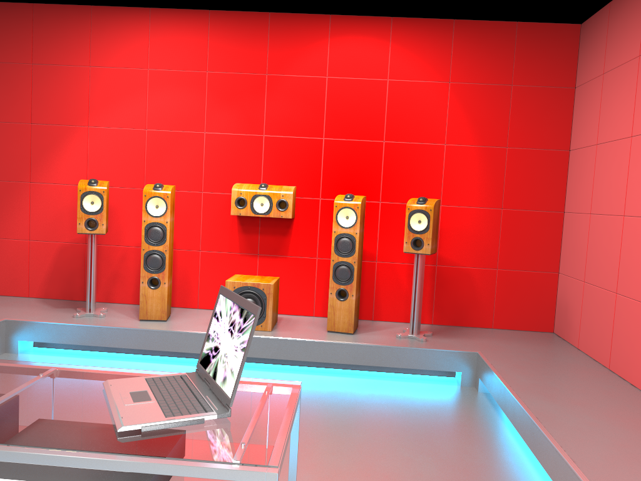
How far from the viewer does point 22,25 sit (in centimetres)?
467

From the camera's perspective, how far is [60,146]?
4730mm

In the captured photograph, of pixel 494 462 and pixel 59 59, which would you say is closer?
pixel 494 462

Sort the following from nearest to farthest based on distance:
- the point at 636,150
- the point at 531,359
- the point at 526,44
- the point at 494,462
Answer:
1. the point at 494,462
2. the point at 636,150
3. the point at 531,359
4. the point at 526,44

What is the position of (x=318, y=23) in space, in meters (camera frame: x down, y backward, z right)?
(-1.77, -4.53, -0.01)

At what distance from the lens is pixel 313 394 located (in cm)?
357

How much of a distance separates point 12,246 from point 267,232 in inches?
88.2

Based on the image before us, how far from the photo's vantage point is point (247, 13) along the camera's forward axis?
15.0 ft

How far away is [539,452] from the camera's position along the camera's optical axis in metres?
2.56

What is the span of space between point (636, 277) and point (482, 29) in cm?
230

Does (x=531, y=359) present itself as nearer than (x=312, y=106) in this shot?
Yes

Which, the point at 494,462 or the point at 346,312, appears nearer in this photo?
the point at 494,462

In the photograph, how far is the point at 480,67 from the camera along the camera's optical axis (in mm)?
4485

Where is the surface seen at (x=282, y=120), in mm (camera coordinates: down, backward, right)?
(-995, -4610, -320)

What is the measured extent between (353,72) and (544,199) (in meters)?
1.88

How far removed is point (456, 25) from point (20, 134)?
3.76m

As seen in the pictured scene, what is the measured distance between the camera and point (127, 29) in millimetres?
4624

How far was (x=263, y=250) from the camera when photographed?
4698 mm

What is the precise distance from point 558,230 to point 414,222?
1.34 meters

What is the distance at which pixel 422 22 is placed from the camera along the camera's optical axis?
4.48 metres

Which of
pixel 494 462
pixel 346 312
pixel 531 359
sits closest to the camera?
pixel 494 462

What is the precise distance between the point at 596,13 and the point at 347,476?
3733 mm

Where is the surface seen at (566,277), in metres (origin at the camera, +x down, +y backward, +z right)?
(0.29, -4.40, 1.95)
